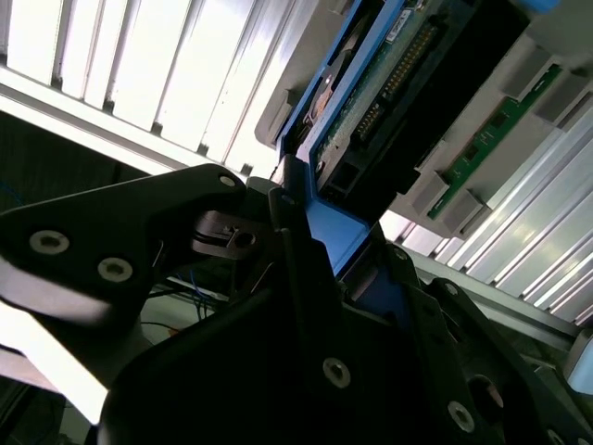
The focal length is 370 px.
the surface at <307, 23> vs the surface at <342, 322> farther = surface at <307, 23>
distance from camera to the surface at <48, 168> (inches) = 47
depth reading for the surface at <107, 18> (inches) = 10
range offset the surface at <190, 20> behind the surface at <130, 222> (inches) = 7
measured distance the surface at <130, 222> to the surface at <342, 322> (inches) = 2
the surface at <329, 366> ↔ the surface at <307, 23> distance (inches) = 10
